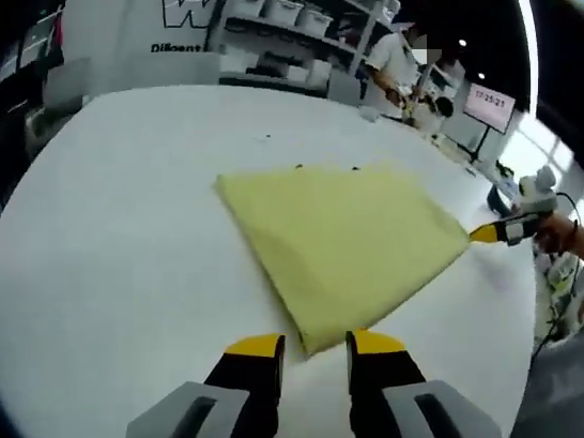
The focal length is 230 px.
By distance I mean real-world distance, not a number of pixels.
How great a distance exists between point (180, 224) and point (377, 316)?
0.629 ft

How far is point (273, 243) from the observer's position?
0.197m

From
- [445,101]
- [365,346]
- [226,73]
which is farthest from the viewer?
[445,101]

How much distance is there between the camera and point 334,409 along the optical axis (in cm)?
10.5

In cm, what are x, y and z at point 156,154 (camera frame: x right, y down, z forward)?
(-19.4, -9.3, 27.5)

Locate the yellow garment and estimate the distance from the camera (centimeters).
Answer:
(337, 237), 22.6 centimeters

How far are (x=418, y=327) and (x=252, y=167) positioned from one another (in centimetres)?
27.6

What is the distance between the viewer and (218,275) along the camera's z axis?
0.166 m

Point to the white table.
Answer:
(112, 254)

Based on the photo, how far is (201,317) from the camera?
0.136 meters

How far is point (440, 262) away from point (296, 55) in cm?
295.0

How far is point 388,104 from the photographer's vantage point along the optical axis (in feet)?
4.458

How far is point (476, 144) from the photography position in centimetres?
151.2

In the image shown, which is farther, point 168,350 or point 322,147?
point 322,147

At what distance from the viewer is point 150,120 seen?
369mm

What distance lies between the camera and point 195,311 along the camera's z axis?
13.8cm

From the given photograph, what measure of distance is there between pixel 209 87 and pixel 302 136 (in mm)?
532

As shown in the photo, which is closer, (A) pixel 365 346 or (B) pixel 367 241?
(A) pixel 365 346

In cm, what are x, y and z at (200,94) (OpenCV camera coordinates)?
(-28.9, -38.6, 59.0)
